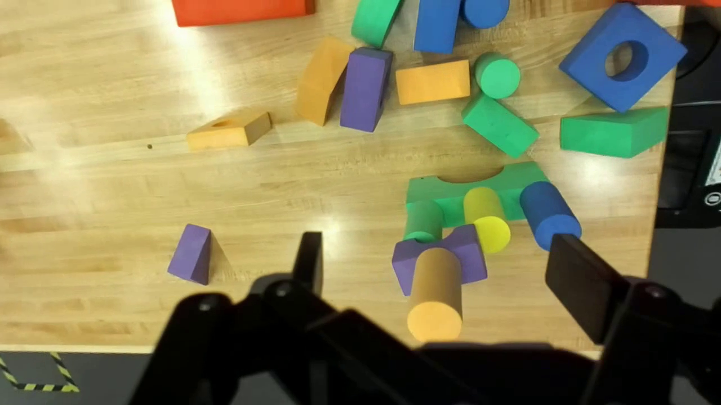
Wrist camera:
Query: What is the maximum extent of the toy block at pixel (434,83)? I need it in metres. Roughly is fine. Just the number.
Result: 0.08
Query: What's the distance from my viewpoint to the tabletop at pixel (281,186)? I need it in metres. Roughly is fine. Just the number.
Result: 0.56
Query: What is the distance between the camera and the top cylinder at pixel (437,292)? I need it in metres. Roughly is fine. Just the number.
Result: 0.29
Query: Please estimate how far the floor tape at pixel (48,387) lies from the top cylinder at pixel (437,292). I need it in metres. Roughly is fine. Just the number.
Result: 2.98
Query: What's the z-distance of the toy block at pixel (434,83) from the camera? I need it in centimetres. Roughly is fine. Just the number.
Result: 43
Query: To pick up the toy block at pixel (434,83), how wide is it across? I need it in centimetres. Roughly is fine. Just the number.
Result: 4
